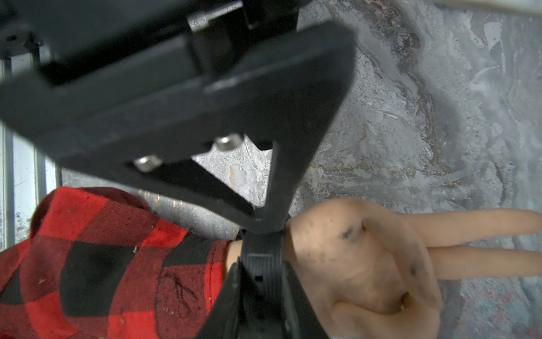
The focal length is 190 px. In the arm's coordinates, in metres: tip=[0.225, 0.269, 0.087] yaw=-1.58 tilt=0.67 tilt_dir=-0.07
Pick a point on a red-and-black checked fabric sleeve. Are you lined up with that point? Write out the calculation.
Red-and-black checked fabric sleeve: pixel (110, 273)
Spot straight below the gripper: (264, 274)
Offset right in the picture ≈ -0.111 m
Offset up in the picture ≈ -0.015 m
Picture right, in the arm's axes = (cos(yaw), sin(yaw)) = (cos(-1.58), sin(-1.58)) = (-0.009, -1.000)
Picture up, in the arm's axes = (-sin(yaw), cos(yaw)) = (1.000, -0.009)
Move = offset right × picture right + offset up × picture up = -0.111 × (-0.009, -1.000) + (-0.015) × (1.000, -0.009) = (-0.014, 0.111) m
New position = tip + move = (0.225, 0.269) + (-0.014, 0.111) = (0.211, 0.380) m
Distance to move = √((-0.014)² + 0.111²) = 0.112 m
Lined up (within 0.02 m)? 0.112 ≥ 0.02, so no
